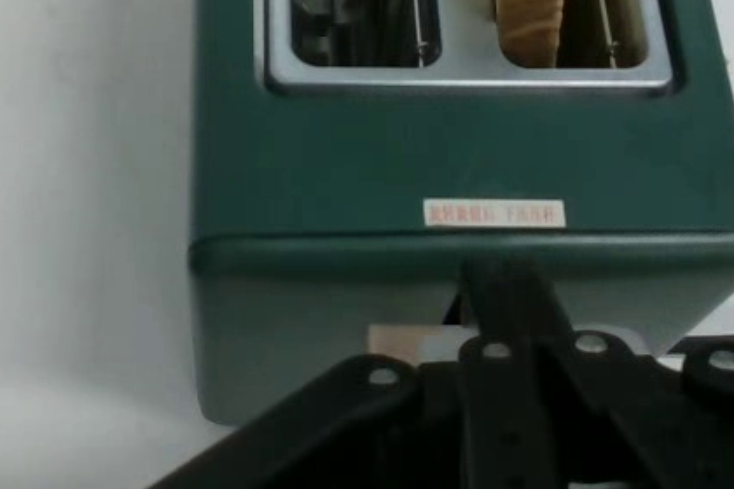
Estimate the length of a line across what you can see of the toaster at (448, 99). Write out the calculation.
True size: about 12.2 cm
Opposite edges: (194, 99), (731, 99)
Size in the image = 731 - 194 = 537 px
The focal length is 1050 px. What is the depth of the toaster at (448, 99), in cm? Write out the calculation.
Depth = focal length * true size / size in the image = 1050 * 12.2 / 537 = 23.9 cm
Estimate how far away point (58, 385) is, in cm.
36.2
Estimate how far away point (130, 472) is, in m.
0.35
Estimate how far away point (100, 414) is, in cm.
35.9
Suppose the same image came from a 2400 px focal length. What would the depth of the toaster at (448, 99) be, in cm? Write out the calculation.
Depth = focal length * true size / size in the image = 2400 * 12.2 / 537 = 54.5 cm
